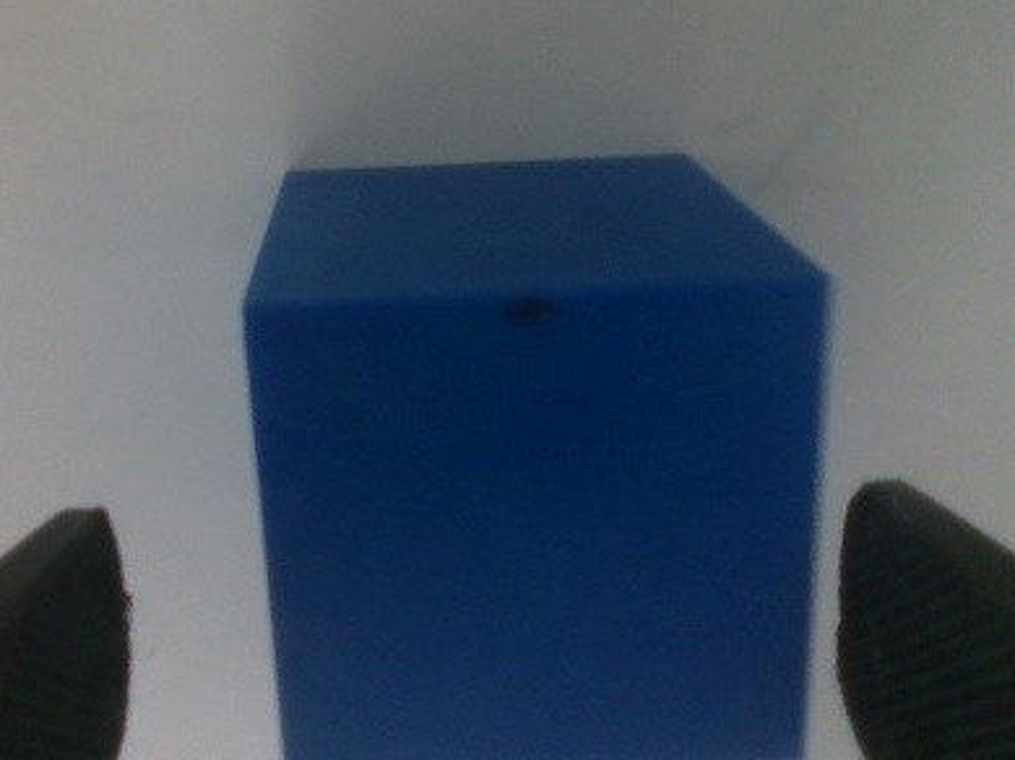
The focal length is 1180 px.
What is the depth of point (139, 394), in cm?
16.2
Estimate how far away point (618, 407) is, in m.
0.11
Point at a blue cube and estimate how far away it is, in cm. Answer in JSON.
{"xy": [529, 448], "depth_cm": 11.0}
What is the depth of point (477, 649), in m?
0.12
